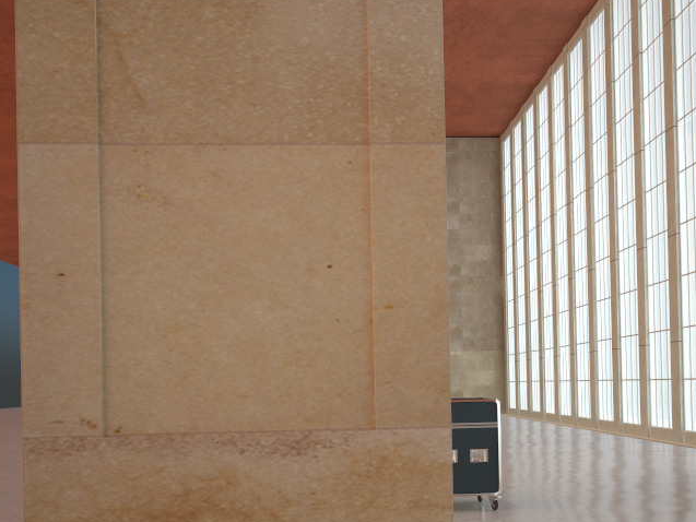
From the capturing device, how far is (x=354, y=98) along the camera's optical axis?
7.21 m

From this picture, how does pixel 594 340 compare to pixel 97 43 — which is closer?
pixel 97 43

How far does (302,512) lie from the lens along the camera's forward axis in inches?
267

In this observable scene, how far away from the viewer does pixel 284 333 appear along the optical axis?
275 inches

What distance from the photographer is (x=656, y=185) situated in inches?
1321

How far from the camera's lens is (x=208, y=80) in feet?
23.6

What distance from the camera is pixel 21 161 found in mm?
7062

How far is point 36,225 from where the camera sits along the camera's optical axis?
701cm

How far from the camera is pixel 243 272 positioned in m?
7.03

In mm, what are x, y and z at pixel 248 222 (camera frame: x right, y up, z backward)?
(-710, 271, -7080)

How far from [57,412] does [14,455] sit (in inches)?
849

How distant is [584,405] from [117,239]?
38122 millimetres

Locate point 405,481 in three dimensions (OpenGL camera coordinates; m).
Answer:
(0.41, -1.58, -6.84)

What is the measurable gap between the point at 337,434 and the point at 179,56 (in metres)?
2.93

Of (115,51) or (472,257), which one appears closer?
(115,51)

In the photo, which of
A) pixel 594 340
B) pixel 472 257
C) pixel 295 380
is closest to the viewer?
pixel 295 380

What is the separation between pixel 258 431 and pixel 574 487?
9.83 metres

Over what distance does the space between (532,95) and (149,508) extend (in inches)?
1926

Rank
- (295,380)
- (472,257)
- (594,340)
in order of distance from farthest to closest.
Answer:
(472,257), (594,340), (295,380)

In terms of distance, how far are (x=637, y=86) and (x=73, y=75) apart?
102ft

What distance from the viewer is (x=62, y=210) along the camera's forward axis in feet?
23.0

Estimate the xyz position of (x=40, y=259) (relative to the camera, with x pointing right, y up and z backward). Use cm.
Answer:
(-215, 0, -698)

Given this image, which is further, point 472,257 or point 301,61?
point 472,257
